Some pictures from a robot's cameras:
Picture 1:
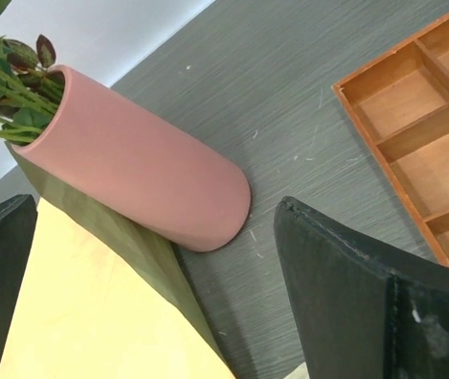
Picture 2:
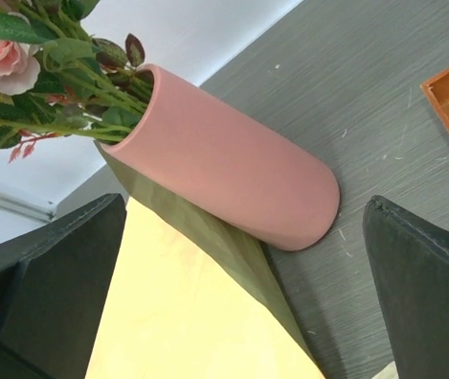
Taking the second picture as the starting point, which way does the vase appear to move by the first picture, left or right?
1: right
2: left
2: left
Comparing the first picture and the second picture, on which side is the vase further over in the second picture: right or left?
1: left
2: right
2: right
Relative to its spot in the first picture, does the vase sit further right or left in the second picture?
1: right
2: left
1: right
